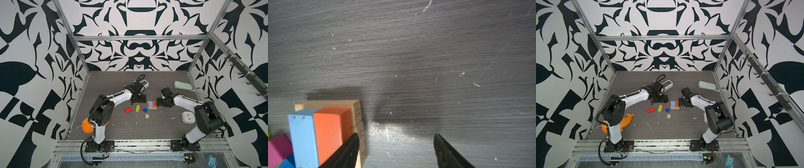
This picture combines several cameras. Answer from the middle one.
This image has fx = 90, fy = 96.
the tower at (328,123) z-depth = 4 in
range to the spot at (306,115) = 4 in
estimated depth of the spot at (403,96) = 4 in
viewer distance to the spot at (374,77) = 4 in
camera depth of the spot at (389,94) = 4 in
